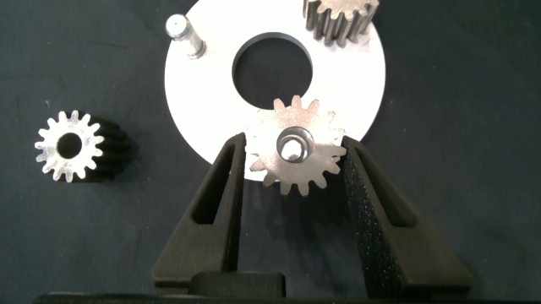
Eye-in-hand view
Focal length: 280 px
the point at [89, 81] distance to camera (cm):
19
the loose gear camera range (cm):
16
the seated gear at [296, 154] to the point at [232, 49] straight line (cm):
9
